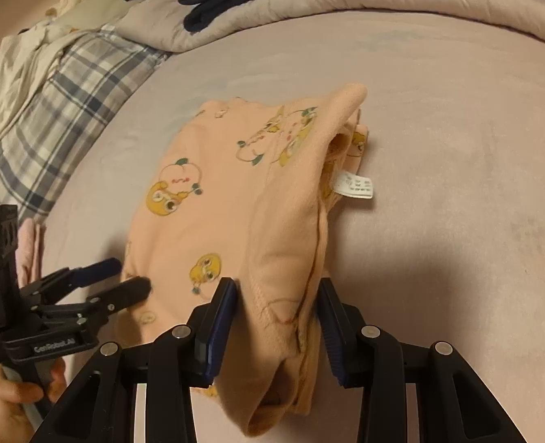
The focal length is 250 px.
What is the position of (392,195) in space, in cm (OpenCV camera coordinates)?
(6.8, -1.5, 13.0)

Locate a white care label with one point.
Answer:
(354, 185)

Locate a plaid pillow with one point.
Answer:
(63, 104)

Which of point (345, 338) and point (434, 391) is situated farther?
point (345, 338)

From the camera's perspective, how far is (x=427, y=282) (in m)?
0.10

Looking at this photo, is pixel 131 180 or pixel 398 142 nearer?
pixel 398 142

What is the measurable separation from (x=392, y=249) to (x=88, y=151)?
0.60 metres

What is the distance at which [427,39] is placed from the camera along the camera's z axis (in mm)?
201

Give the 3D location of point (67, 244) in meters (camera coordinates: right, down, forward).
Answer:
(-0.295, 0.033, 0.273)

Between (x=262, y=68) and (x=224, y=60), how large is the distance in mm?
115

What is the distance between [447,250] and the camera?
0.339 feet

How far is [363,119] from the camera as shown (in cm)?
16.6

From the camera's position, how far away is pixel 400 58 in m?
0.19

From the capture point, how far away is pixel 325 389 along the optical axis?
9.7 centimetres

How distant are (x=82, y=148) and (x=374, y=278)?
604mm

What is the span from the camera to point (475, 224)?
101 millimetres

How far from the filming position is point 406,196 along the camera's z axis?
126 millimetres

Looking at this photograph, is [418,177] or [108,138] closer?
[418,177]

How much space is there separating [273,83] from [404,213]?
201 millimetres

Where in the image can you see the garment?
(238, 202)
